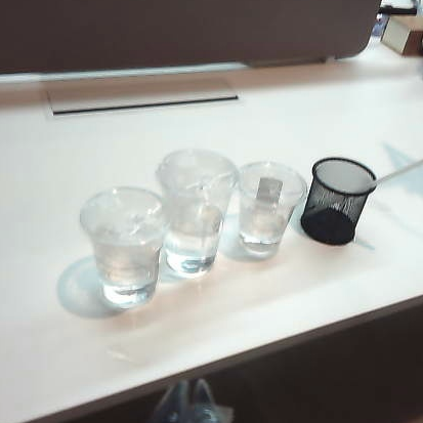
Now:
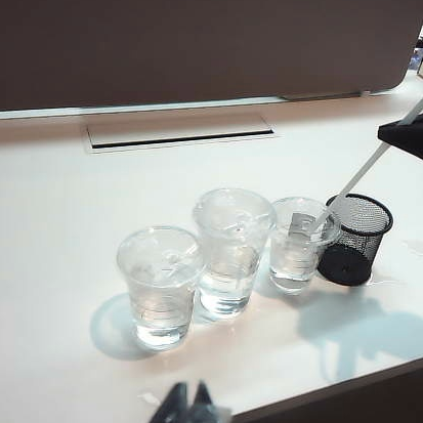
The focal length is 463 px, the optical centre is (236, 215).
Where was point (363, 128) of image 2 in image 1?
[328, 95]
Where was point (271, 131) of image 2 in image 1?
[237, 97]
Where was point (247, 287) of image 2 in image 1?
[212, 246]
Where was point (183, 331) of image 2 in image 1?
[150, 290]
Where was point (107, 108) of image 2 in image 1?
[68, 74]
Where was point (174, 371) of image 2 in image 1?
[141, 327]
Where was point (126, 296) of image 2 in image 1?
[92, 258]
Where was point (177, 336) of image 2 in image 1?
[144, 294]
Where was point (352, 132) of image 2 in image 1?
[318, 98]
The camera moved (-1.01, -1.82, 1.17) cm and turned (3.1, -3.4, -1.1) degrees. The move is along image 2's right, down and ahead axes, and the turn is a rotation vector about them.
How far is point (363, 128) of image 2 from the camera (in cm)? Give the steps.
Same point in image 1: (328, 95)
Lens distortion: small
Without the rotation = (328, 95) rotated by (-3.1, 3.4, 1.1) degrees = (358, 122)
Shift in y = 122 - 128 = -6 px, too small to triangulate
Depth by eye ≈ 105.5 cm
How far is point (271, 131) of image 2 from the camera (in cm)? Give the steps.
Same point in image 1: (237, 97)
Lens distortion: small
Without the rotation = (237, 97) rotated by (-3.1, 3.4, 1.1) degrees = (266, 123)
Shift in y = 123 - 131 = -8 px, too small to triangulate
Depth by eye ≈ 100.0 cm
